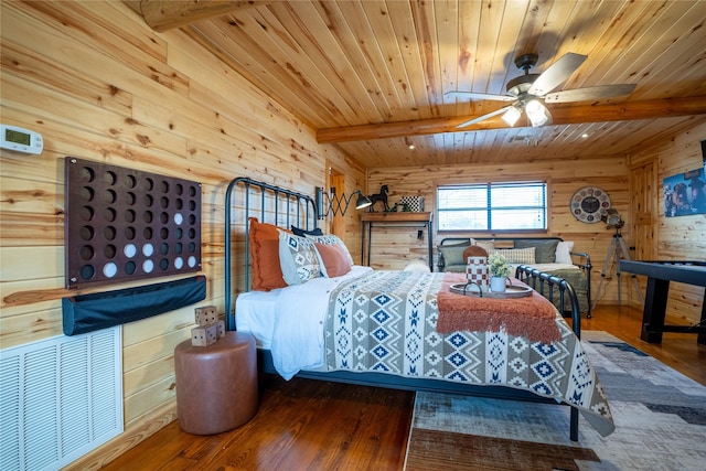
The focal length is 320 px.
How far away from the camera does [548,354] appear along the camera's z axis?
1547 millimetres

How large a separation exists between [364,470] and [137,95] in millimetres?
2175

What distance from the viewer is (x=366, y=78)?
256cm

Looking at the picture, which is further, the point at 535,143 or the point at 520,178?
the point at 520,178

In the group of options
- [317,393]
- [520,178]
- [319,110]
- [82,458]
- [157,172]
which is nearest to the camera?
[82,458]

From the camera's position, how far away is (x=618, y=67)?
7.76 ft

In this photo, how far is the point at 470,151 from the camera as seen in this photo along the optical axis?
15.3 feet

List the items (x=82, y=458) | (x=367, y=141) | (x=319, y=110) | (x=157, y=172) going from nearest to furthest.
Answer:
(x=82, y=458)
(x=157, y=172)
(x=319, y=110)
(x=367, y=141)

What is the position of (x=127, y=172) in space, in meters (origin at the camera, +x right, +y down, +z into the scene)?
(-1.12, -0.31, 1.56)

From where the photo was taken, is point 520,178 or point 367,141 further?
point 520,178

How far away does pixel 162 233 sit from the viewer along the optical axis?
1749mm

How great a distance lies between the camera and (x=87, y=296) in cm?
141

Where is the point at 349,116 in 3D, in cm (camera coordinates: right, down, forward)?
(-4, -127, 337)

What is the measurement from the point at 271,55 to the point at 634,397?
337 cm

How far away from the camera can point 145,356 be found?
1682mm

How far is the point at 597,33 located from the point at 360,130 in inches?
86.4

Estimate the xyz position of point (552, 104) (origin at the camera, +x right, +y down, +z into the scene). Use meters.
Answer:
(1.92, -1.27, 3.04)

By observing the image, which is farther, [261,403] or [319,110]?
[319,110]

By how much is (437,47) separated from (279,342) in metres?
2.19

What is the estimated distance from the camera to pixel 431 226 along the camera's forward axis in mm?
5508

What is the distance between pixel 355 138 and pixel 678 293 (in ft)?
14.5

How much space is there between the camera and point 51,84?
1.31m

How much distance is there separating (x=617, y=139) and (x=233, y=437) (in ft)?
17.2
